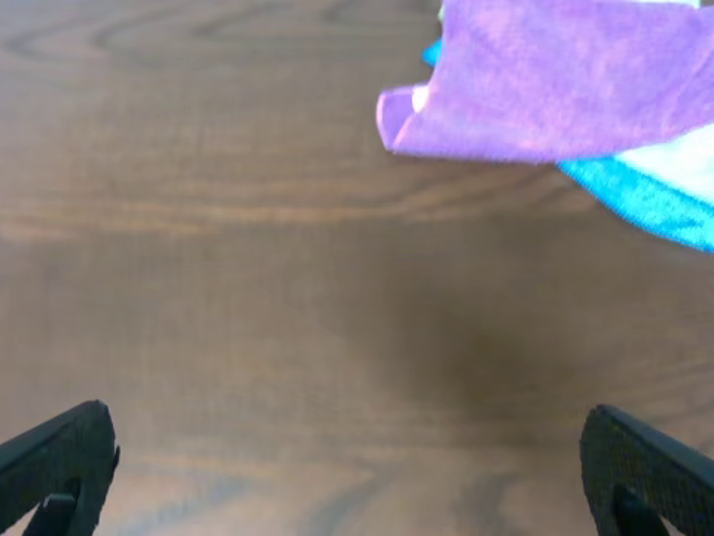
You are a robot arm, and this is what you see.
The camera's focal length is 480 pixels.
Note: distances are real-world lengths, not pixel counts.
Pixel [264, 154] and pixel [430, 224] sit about 153 millimetres from each other.
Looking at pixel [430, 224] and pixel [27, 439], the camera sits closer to pixel [27, 439].
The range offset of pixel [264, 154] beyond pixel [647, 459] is 327 millimetres.
